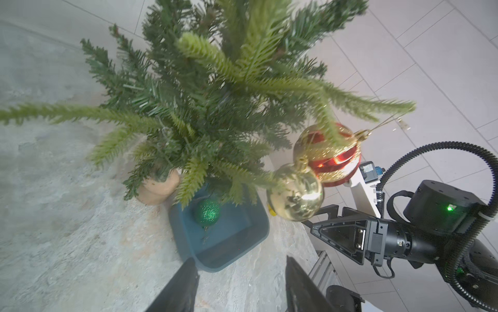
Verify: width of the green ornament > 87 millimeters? No
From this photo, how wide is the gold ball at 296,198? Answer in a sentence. A gripper closing on the gold ball at 296,198 needs an opening of about 51 millimeters.
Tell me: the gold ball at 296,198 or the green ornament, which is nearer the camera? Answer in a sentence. From the camera's viewpoint, the closer of the gold ball at 296,198 and the green ornament is the gold ball.
